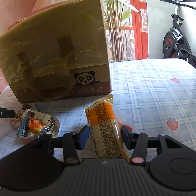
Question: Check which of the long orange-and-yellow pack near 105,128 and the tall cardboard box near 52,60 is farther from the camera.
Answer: the tall cardboard box

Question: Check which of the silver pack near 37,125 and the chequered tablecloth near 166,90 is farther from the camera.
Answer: the chequered tablecloth

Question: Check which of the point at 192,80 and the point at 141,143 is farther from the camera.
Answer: the point at 192,80

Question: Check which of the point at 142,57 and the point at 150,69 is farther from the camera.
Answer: the point at 142,57

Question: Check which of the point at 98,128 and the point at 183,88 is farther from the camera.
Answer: the point at 183,88

